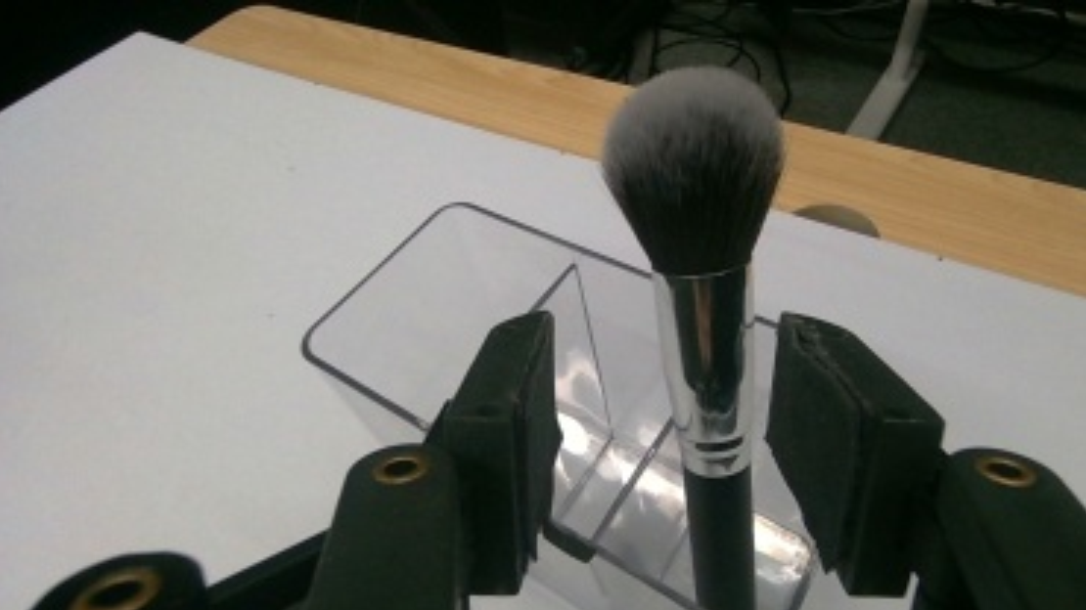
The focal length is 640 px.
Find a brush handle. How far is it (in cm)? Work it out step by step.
Location: (717, 494)
Endpoints: (694, 554), (753, 550)
Size in the image = sqrt((753 - 694)**2 + (554 - 550)**2) = 59 px
Physical size ~ 1.5 cm
Depth = focal length * physical size / size in the image = 640 * 1.5 / 59 = 16.3 cm
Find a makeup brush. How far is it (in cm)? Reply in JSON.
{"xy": [691, 145], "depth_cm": 11.2}
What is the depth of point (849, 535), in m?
0.08
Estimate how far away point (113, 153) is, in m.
0.40
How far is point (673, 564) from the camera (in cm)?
21.2
